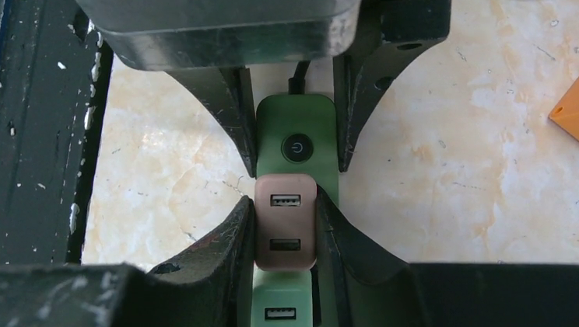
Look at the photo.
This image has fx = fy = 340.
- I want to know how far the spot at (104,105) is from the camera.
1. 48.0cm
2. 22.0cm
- 2
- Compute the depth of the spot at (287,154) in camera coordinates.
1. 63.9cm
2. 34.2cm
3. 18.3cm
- 3
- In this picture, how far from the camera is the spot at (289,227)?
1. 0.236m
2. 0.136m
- 2
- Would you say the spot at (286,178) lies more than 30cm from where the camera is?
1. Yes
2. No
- 2
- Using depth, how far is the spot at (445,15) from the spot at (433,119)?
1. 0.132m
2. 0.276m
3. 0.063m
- 1
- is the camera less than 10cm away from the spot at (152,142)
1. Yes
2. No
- 2
